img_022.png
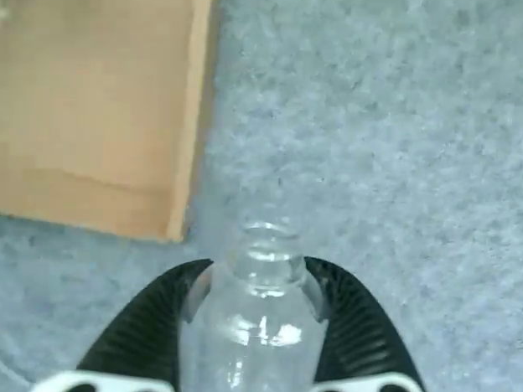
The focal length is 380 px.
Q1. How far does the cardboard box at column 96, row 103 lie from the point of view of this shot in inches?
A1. 6.9

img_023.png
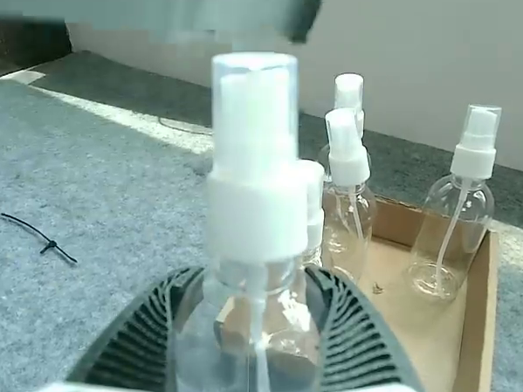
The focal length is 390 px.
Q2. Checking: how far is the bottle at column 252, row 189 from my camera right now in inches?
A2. 3.3

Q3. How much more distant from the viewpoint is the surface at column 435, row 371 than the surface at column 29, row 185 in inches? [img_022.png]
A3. 2.3

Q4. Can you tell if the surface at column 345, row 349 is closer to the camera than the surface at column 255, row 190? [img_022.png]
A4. yep

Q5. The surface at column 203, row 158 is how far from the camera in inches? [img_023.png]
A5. 17.5

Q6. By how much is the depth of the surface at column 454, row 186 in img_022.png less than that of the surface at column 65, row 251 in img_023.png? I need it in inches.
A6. 6.0

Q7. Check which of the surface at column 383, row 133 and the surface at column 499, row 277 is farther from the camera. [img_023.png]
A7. surface at column 383, row 133

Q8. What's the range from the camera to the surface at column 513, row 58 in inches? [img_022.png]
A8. 6.4

